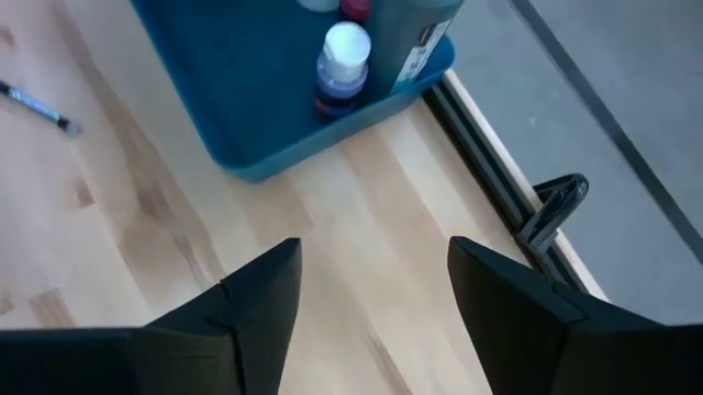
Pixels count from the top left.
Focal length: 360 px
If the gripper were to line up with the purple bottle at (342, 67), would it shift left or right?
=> Going by the photo, left.
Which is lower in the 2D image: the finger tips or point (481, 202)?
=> In the 2D image, the finger tips appear lower than point (481, 202).
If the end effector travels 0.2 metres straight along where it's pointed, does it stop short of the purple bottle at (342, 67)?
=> nope
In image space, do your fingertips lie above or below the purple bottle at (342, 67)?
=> In the image, the fingertips are below the purple bottle at (342, 67).
